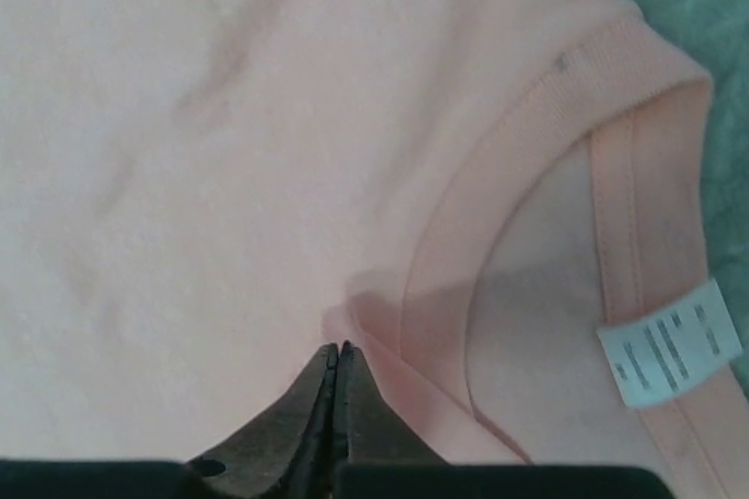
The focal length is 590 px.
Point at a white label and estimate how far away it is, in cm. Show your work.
Position in the image: (661, 355)
Endpoints: (614, 374), (731, 321)
Span in the image = sqrt((731 - 614)^2 + (374 - 321)^2) = 128 px
Actual span ≈ 3.5 cm
Distance = focal length * actual span / span in the image = 590 * 3.5 / 128 = 16.1 cm
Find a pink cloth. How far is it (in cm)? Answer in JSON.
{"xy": [160, 152], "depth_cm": 18.8}
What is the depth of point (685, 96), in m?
0.154
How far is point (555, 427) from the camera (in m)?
0.185
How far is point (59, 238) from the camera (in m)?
0.204
